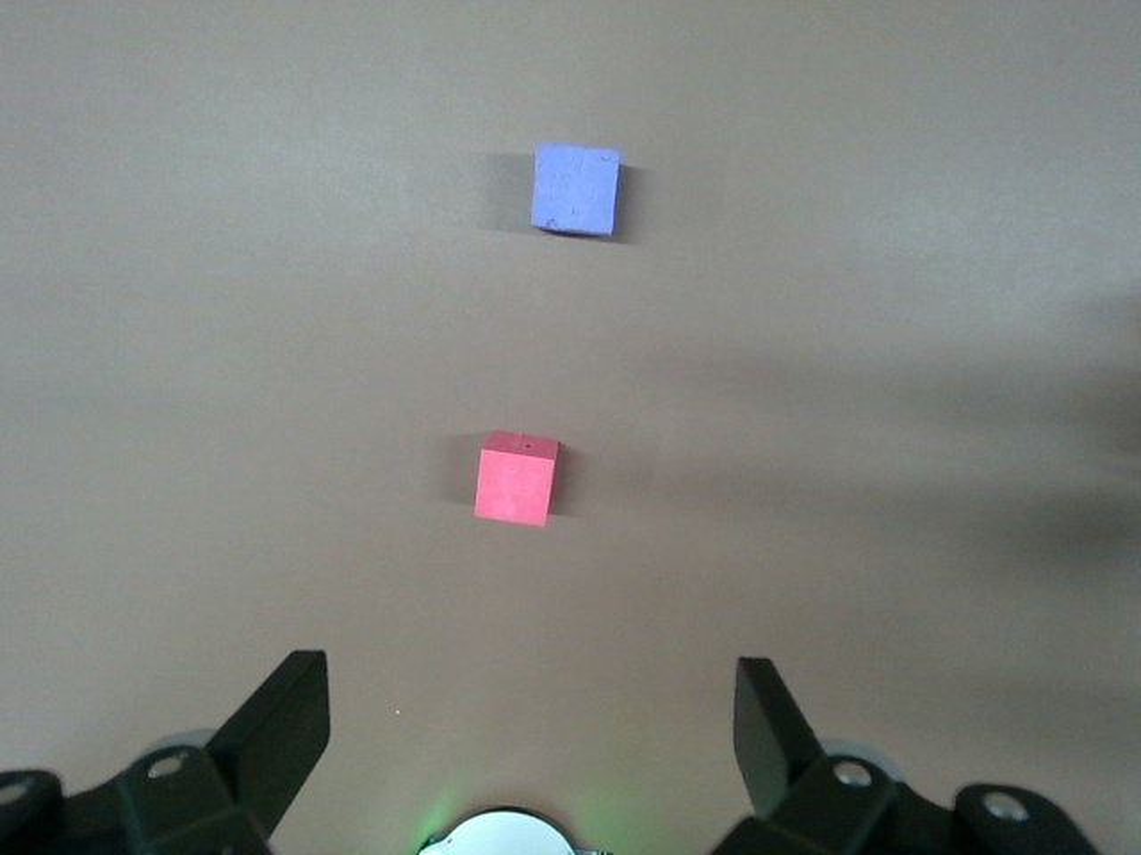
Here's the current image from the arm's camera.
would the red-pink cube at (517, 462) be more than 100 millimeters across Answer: no
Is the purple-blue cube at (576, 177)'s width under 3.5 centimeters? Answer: no
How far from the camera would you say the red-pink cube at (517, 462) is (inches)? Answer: Roughly 22.2 inches from the viewpoint.
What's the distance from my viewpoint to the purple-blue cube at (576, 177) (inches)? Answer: The purple-blue cube at (576, 177) sits about 20.0 inches away.
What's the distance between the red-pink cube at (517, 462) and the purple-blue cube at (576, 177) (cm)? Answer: They're about 22.4 centimeters apart.
